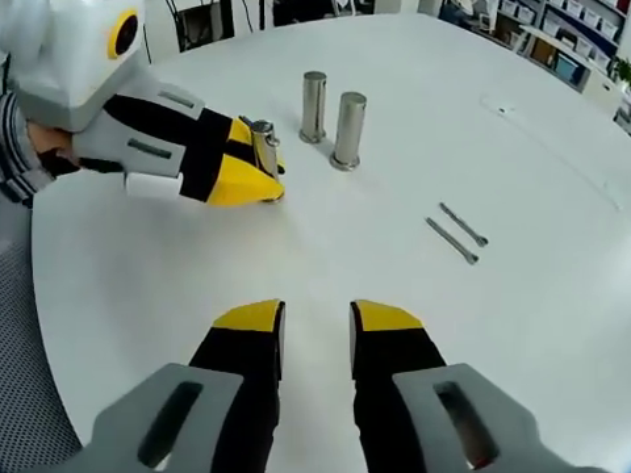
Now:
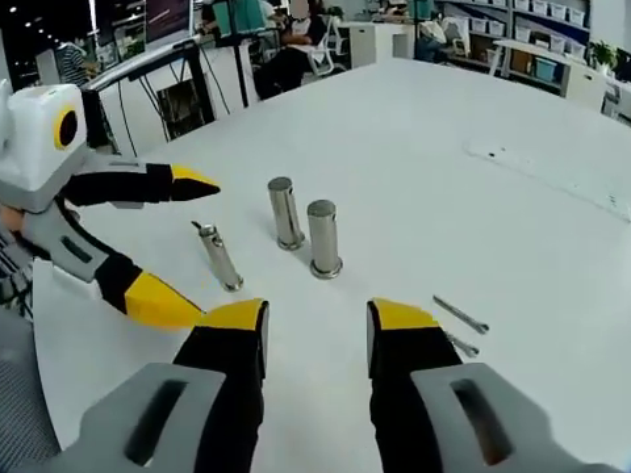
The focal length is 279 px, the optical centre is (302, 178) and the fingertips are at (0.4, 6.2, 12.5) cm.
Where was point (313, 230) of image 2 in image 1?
[340, 121]
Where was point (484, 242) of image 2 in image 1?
[488, 174]
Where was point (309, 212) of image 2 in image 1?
[343, 99]
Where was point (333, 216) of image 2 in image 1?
[363, 105]
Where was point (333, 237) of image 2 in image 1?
[357, 129]
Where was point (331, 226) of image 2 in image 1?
[359, 117]
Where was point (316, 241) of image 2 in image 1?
[341, 132]
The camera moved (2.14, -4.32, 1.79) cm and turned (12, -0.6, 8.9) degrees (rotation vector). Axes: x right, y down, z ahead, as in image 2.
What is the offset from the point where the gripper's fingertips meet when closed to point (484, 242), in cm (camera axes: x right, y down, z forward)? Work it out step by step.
Same point in image 1: (488, 174)
Lens distortion: too large to triangulate
Depth ≈ 21.5 cm
Right of the camera ≈ 17.0 cm
Down from the camera ≈ 5.9 cm
From the fingertips = (right, down, depth) - fingertips = (17.0, 5.9, 21.5) - (0.4, 6.2, 12.5) = (16.6, -0.3, 9.0) cm
Between the fingers? no
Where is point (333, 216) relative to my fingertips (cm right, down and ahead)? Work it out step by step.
Same point in image 1: (363, 105)
Lens distortion: small
Without the rotation = (363, 105) rotated by (-12, 0.6, -8.9) degrees = (357, 156)
Parallax in y = 156 - 216 = -60 px
Pixels from centre = 156 - 178 = -22 px
Depth = (focal length × move down - pixels from centre × move ahead) / parallax = (279 × (-4.32) - (-22) × 1.79) / (-60) = (-1205.28 - (-39.38)) / (-60) = -1165.9 / (-60) = 19.4 cm
Right of the camera = (x - centre x) × depth / focal length = (333 - 302) × 19.4 / 279 = 2.2 cm
Down from the camera = (y - centre y) × depth / focal length = (216 - 178) × 19.4 / 279 = 2.6 cm
From the fingertips = (right, down, depth) - fingertips = (2.2, 2.6, 19.4) - (0.4, 6.2, 12.5) = (1.8, -3.6, 6.9) cm
Between the fingers? no
